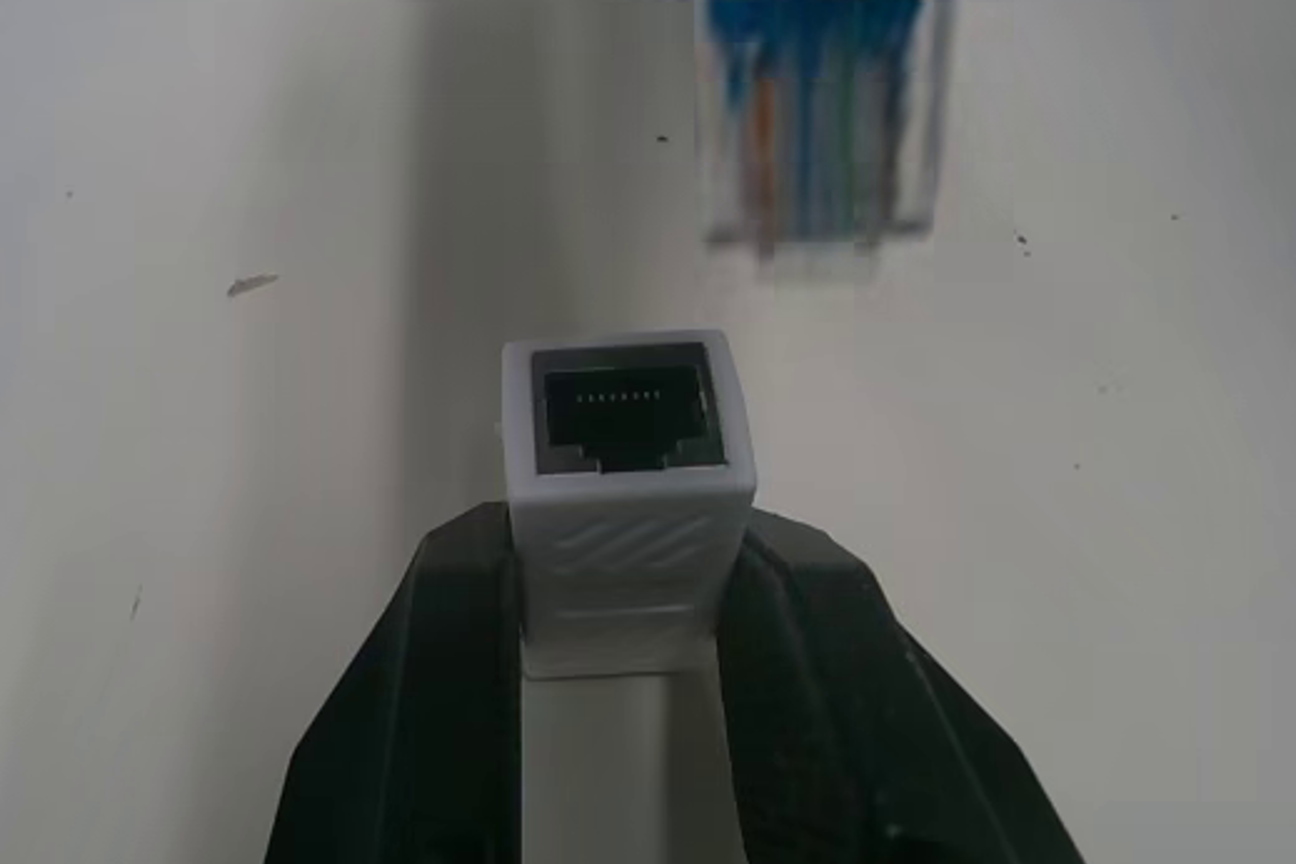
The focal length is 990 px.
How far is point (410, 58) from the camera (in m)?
0.157
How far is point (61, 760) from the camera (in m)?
0.104
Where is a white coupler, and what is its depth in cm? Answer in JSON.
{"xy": [628, 488], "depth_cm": 7.9}
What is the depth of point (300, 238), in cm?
13.8
